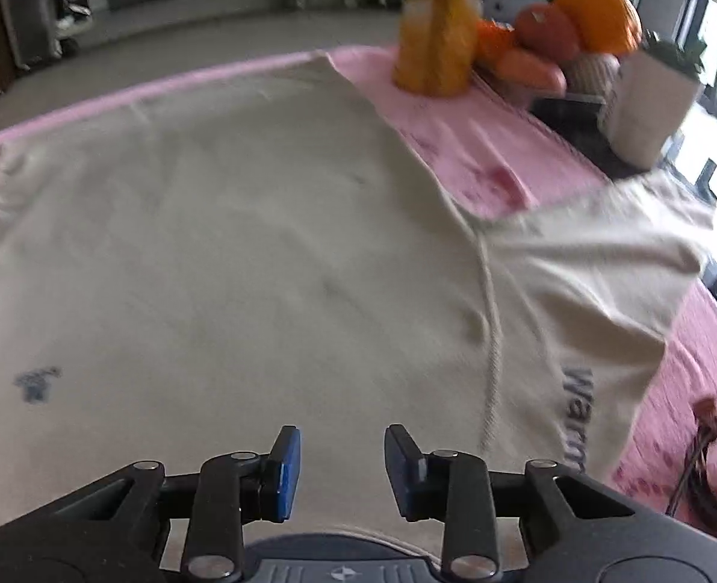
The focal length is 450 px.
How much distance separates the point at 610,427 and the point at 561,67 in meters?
0.432

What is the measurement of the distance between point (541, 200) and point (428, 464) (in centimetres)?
30.7

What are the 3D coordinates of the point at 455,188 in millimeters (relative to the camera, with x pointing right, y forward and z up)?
(78, 349, 83)

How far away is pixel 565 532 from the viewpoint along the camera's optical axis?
0.064 meters

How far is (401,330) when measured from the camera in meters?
0.252

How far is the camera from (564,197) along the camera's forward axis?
36.0cm

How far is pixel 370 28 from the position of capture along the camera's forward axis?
1853mm

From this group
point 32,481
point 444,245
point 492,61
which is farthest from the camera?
point 492,61

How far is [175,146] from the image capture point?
36.9 centimetres

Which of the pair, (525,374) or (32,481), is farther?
(525,374)

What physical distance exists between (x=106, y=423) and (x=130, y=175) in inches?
9.01

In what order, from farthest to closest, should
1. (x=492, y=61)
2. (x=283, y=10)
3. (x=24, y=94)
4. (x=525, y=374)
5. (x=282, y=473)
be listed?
(x=283, y=10) → (x=24, y=94) → (x=492, y=61) → (x=525, y=374) → (x=282, y=473)

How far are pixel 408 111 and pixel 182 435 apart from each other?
1.220 ft

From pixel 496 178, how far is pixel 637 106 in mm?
210

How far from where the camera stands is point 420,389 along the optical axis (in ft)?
0.749

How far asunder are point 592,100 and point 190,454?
0.528 m

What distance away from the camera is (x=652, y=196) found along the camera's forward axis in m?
0.387

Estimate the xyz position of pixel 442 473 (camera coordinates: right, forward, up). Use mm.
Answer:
(20, 100, -43)

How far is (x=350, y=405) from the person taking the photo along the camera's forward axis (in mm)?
220

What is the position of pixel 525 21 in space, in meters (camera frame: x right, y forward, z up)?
(0.200, 0.442, 0.327)

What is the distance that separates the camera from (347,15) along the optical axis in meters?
1.971

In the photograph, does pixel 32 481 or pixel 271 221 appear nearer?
pixel 32 481

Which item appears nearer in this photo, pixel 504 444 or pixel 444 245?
pixel 504 444
